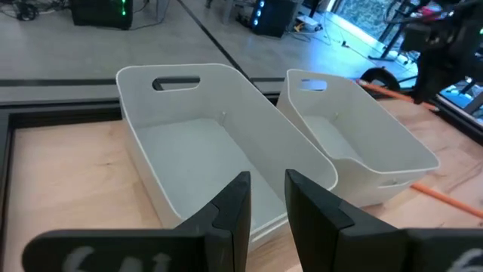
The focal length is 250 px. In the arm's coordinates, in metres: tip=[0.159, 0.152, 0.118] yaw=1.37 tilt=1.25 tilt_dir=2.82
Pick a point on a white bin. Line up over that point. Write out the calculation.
White bin: at (381, 159)
Where the gripper would land: below the picture
Gap right in the picture ~ 0.241 m
Gap up in the picture ~ 0.190 m
Picture right, in the arm's axes = (cos(yaw), sin(yaw)) = (cos(1.37), sin(1.37)) = (0.199, 0.980)
Picture up, in the arm's axes = (-sin(yaw), cos(yaw)) = (-0.980, 0.199)
Move = gap right * picture right + gap up * picture up = 0.241 * (0.199, 0.980) + 0.190 * (-0.980, 0.199) = (-0.138, 0.274) m
New position = tip + move = (0.159, 0.152) + (-0.138, 0.274) = (0.021, 0.426) m
Length of the move = sqrt((-0.138)**2 + 0.274**2) = 0.307 m
Lined up already (within 0.02 m)? 0.307 >= 0.02, so no
